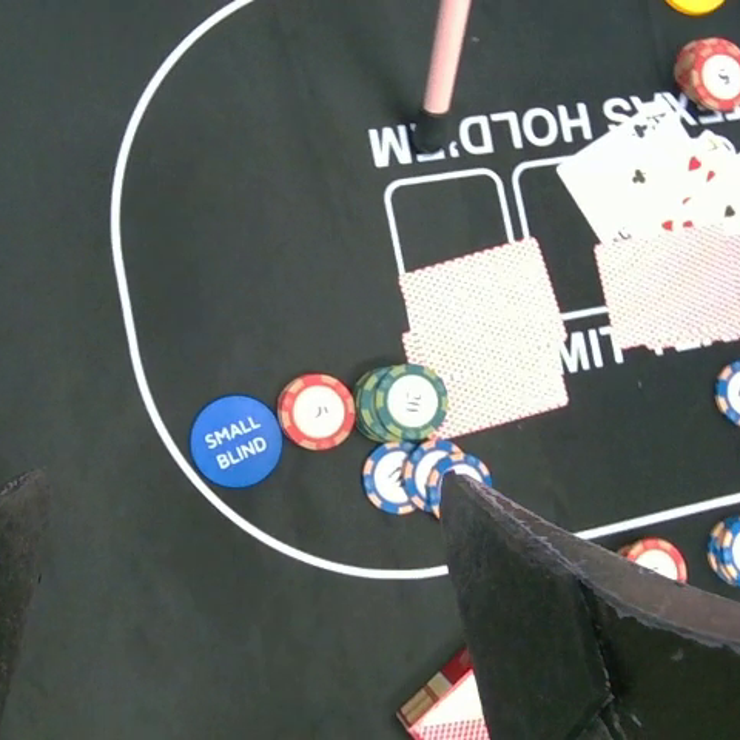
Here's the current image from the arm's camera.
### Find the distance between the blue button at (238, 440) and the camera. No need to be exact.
35 centimeters

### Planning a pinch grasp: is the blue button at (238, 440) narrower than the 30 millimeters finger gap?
no

